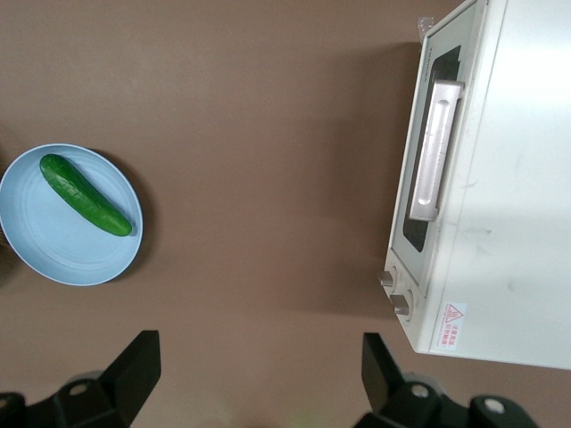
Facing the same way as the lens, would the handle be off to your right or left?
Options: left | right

right

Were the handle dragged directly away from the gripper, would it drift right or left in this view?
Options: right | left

right

